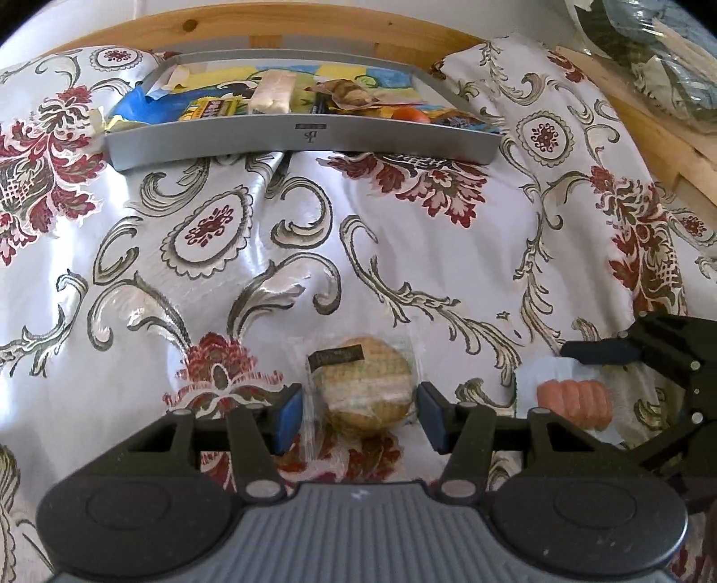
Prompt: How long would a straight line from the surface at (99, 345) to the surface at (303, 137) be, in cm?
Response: My estimate is 20.5 cm.

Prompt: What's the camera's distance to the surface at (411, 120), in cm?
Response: 24.5 cm from the camera.

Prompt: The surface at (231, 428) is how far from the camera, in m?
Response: The camera is 0.083 m from the surface at (231, 428).

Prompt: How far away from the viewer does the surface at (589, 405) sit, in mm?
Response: I'd say 165 mm.

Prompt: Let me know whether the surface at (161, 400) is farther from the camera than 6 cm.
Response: yes

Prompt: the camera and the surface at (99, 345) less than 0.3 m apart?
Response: yes

